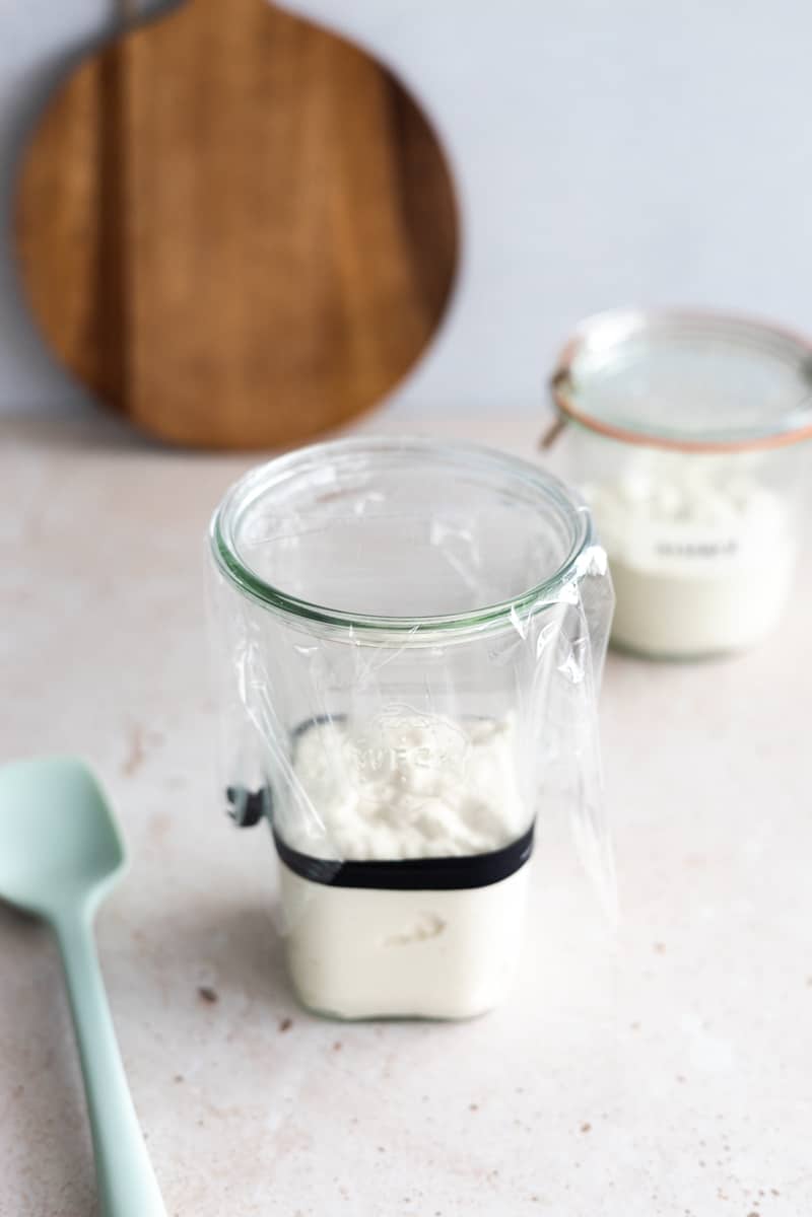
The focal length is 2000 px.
the white sourdough starter at (404,821) real width	0.074 m
lens-to-black rubber band at (411,869) distance	0.592 m
the black rubber band at (411,869) / the white sourdough starter at (404,821) distance	0.014 m
depth reading for the white sourdough starter at (404,821)	0.593 m
